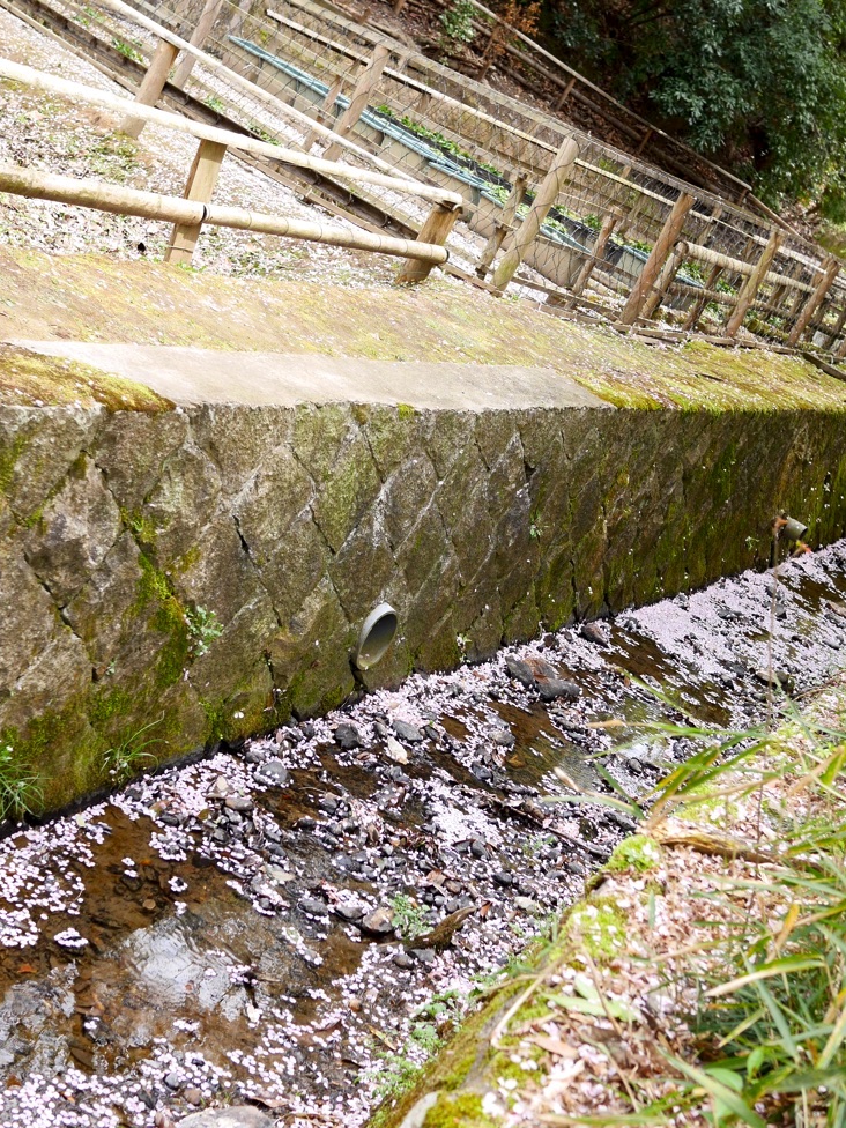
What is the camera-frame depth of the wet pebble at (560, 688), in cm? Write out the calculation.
Opposite edges: (535, 689), (580, 688)
True size parallel to the image plane ~ 23.7 cm
Apparent size = sqrt((580 - 535)**2 + (689 - 688)**2) = 45 px
Focal length ~ 1130 px
Distance from the camera = focal length * true size / apparent size = 1130 * 23.7 / 45 = 595.1 cm
